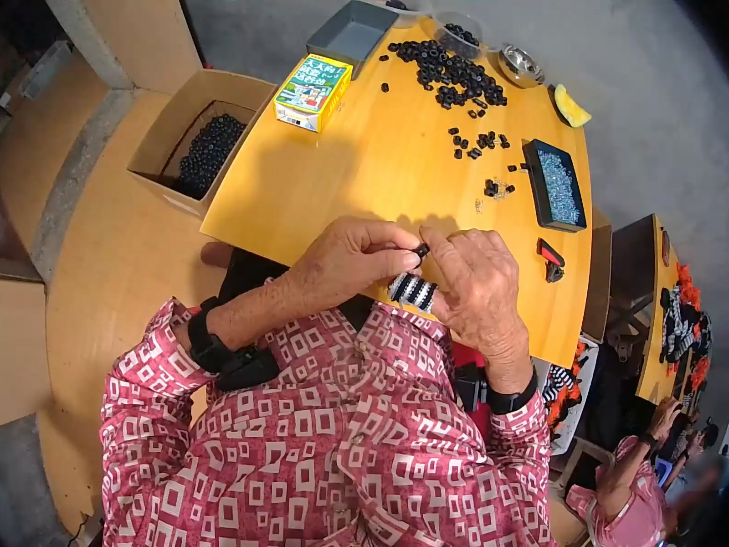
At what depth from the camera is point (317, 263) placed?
223 millimetres

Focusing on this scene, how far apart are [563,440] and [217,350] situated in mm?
1042

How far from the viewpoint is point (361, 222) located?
0.24m

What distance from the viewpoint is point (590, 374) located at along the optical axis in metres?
0.67

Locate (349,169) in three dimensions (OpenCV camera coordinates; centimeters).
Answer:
(-1.7, -12.6, 32.4)

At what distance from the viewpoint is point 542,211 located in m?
0.37

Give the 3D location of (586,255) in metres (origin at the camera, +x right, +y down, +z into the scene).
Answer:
(0.415, -0.035, 0.400)

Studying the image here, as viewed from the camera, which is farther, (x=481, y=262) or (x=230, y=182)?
(x=230, y=182)

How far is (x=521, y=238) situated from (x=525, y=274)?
53mm

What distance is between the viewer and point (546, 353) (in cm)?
35.4

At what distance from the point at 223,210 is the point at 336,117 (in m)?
0.19

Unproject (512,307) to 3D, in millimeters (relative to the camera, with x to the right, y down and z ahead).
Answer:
(140, 31, 237)

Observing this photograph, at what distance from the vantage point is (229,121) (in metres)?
0.74

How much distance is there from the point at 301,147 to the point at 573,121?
1.878 feet

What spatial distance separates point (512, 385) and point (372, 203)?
0.26m

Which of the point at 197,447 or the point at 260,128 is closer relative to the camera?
the point at 197,447

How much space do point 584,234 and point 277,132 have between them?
545mm

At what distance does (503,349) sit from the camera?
243 millimetres

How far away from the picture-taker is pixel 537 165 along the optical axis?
1.198 feet

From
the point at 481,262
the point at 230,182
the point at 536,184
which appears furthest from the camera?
the point at 536,184

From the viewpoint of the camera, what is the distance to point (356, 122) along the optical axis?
0.33 meters

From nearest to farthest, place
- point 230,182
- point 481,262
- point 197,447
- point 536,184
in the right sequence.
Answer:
point 197,447, point 481,262, point 230,182, point 536,184

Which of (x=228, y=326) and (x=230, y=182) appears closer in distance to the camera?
(x=228, y=326)
